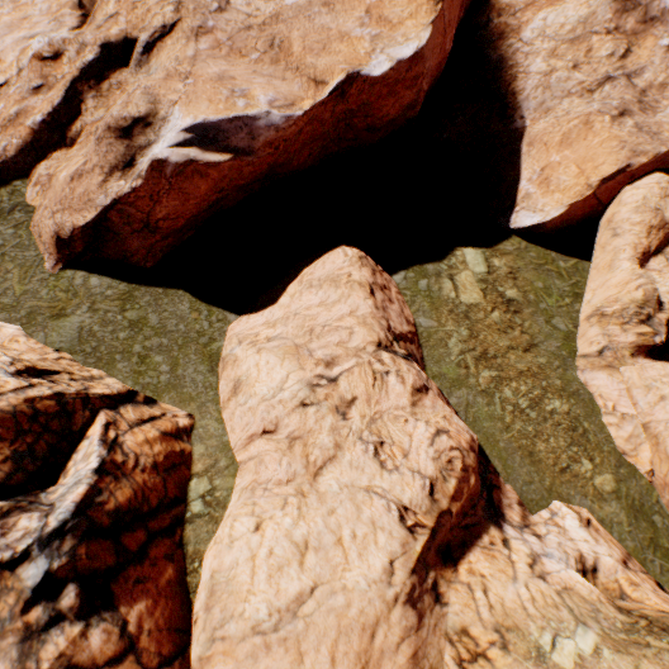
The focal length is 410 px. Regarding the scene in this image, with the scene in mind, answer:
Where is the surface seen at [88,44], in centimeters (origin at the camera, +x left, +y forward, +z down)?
(1483, 2377, -1739)

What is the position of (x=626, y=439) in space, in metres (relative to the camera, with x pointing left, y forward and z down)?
(-13.71, 19.62, 4.92)

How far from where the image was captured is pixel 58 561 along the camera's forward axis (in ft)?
33.2

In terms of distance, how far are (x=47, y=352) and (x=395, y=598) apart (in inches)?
661

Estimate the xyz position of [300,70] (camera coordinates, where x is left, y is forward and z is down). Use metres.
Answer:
(1.93, 22.71, -14.87)

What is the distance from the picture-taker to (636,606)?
14.1 metres

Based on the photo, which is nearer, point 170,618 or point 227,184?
point 170,618

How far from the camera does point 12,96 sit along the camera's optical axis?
23218mm

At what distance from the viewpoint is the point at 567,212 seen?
2576 cm

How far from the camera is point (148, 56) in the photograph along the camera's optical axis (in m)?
23.9

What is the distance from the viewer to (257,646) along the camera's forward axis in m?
11.5

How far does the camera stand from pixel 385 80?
889 inches

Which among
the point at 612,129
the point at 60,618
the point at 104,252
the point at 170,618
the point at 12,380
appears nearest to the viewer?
the point at 60,618

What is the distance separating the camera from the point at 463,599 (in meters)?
13.3

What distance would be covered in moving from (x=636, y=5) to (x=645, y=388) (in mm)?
28295

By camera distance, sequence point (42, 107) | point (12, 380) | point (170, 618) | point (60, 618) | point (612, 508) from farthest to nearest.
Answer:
point (42, 107)
point (612, 508)
point (12, 380)
point (170, 618)
point (60, 618)

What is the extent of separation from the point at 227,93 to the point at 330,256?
959 cm

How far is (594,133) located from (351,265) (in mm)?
18899

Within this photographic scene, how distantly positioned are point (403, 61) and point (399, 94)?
7.95 ft

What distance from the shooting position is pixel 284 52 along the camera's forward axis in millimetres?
24411

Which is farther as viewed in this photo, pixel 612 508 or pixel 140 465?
pixel 612 508

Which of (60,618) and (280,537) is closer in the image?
(60,618)

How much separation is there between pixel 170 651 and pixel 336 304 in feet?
44.9
